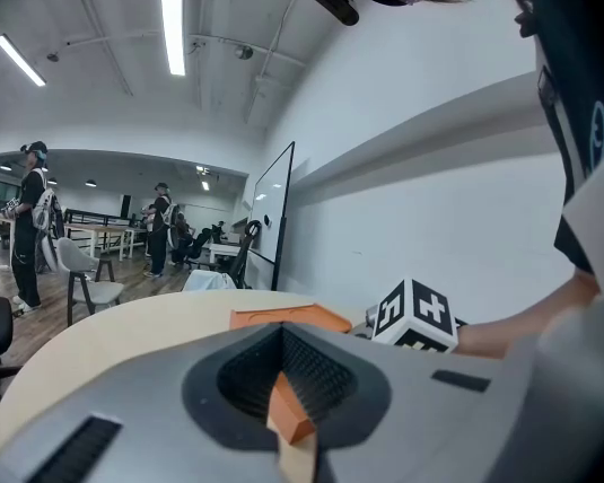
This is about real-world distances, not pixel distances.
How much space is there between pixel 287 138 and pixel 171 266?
3641 millimetres

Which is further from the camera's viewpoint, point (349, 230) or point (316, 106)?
point (316, 106)

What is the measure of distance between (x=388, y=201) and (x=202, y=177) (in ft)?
16.190

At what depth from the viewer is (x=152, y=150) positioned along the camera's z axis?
2049mm

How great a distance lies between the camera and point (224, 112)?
8.341 feet

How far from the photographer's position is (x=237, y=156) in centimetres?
273.7

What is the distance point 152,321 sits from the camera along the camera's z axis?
0.323m

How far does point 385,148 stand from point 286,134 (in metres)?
1.449

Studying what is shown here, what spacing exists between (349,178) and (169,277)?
3337 millimetres

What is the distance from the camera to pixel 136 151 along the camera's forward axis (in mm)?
1901

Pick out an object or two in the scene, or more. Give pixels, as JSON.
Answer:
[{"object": "box lid", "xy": [289, 317]}]

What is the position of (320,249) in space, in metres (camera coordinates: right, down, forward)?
(0.129, 0.060, 1.218)

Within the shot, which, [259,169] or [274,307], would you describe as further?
[259,169]

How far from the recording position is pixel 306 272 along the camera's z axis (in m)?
1.337

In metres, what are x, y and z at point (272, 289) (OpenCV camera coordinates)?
(-0.190, 0.319, 1.091)

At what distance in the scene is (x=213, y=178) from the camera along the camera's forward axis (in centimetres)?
424.5

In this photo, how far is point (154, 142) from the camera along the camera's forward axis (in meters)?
2.038

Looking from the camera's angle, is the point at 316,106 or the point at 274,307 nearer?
the point at 274,307
